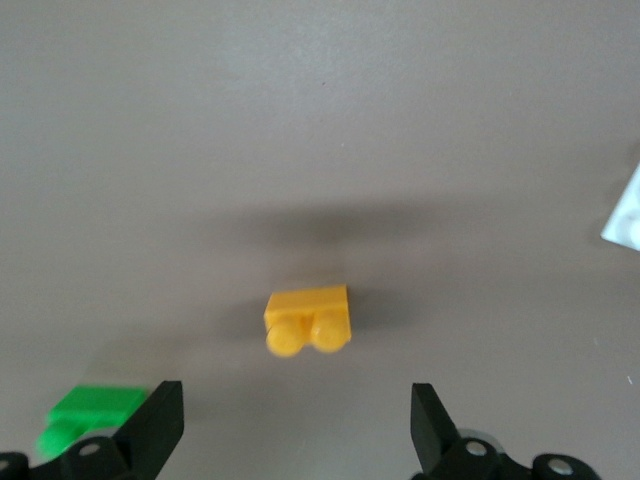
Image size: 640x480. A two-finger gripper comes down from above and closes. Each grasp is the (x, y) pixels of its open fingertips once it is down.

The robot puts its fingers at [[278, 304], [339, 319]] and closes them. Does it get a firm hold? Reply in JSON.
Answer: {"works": false, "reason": "too_narrow"}

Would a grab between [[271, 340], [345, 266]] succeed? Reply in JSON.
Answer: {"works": false, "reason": "slips"}

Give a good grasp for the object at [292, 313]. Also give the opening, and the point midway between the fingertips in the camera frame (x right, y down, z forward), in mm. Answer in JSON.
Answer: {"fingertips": [[260, 296], [357, 327]], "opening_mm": 80, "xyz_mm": [-11, 53, 303]}

